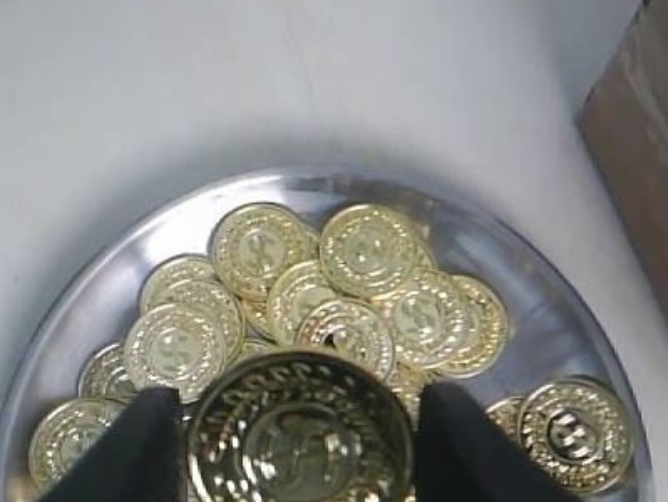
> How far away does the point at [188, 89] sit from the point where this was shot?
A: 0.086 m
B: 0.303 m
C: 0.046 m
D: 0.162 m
B
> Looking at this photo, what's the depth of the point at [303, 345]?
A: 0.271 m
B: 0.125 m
A
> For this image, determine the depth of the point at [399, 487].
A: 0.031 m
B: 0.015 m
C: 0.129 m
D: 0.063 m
C
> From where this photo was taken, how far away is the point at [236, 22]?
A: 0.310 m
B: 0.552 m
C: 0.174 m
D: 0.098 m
A
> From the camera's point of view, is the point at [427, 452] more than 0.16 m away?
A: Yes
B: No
B
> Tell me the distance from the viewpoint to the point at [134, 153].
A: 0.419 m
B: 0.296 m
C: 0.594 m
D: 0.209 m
B
